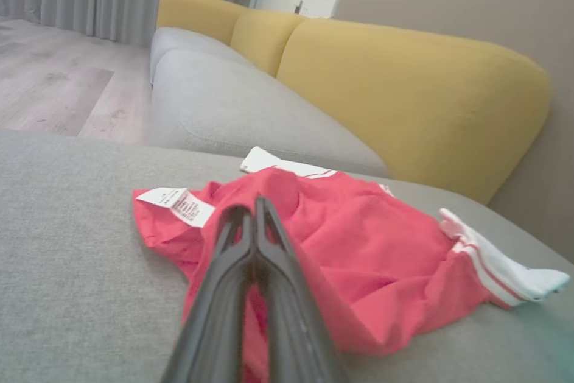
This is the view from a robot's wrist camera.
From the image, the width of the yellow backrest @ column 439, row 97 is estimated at 396 mm.
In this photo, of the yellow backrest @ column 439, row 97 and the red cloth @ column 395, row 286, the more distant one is the yellow backrest.
